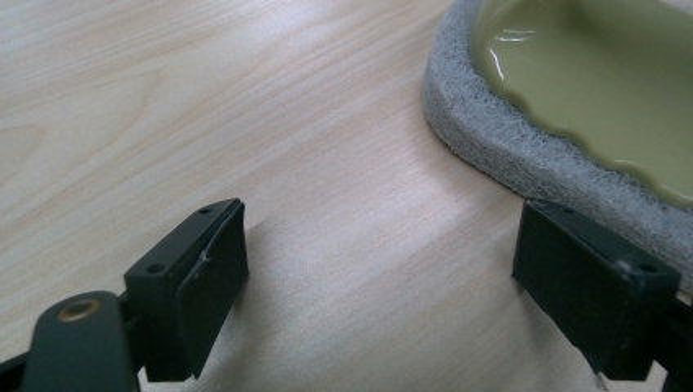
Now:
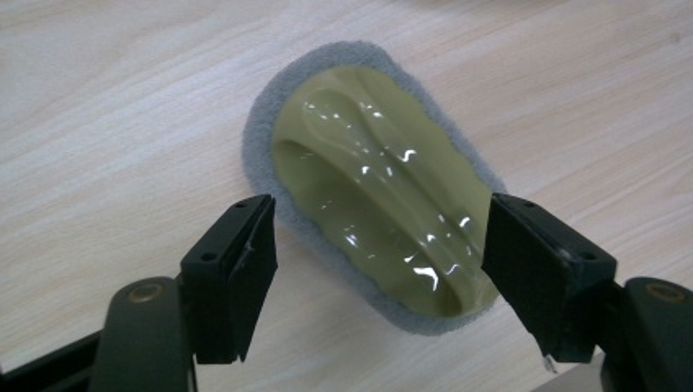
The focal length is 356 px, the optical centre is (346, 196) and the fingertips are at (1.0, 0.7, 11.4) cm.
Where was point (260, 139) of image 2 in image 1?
[459, 55]
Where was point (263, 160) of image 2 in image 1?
[472, 74]
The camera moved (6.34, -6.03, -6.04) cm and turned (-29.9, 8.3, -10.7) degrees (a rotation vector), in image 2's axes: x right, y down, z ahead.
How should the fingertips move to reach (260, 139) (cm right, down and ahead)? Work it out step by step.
Same point in image 1: (459, 55)
Lens distortion: small
Without the rotation = (459, 55) rotated by (29.9, -8.3, 10.7) degrees = (495, -196)
Parallax in y = -196 - 139 = -335 px
Pixels from centre = -196 - 196 = -392 px
Depth = (focal length * move down - pixels from centre * move ahead) / parallax = (356 * (-6.03) - (-392) * (-6.04)) / (-335) = (-2146.68 - 2367.68) / (-335) = -4514.36 / (-335) = 13.5 cm
Right of the camera = (x - centre x) * depth / focal length = (260 - 346) * 13.5 / 356 = -3.3 cm
Down from the camera = (y - centre y) * depth / focal length = (139 - 196) * 13.5 / 356 = -2.2 cm
Offset = (right, down, depth) - fingertips = (-3.3, -2.2, 13.5) - (1.0, 0.7, 11.4) = (-4.3, -2.9, 2.1) cm
Is that point where the fingertips would close? no
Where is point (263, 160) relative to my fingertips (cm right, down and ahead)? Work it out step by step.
Same point in image 1: (472, 74)
Lens distortion: small
Without the rotation = (472, 74) rotated by (29.9, -8.3, 10.7) degrees = (500, -156)
Parallax in y = -156 - 160 = -316 px
Pixels from centre = -156 - 196 = -352 px
Depth = (focal length * move down - pixels from centre * move ahead) / parallax = (356 * (-6.03) - (-352) * (-6.04)) / (-316) = (-2146.68 - 2126.08) / (-316) = -4272.76 / (-316) = 13.5 cm
Right of the camera = (x - centre x) * depth / focal length = (263 - 346) * 13.5 / 356 = -3.1 cm
Down from the camera = (y - centre y) * depth / focal length = (160 - 196) * 13.5 / 356 = -1.4 cm
Offset = (right, down, depth) - fingertips = (-3.1, -1.4, 13.5) - (1.0, 0.7, 11.4) = (-4.1, -2.1, 2.1) cm
Is that point where the fingertips would close? no
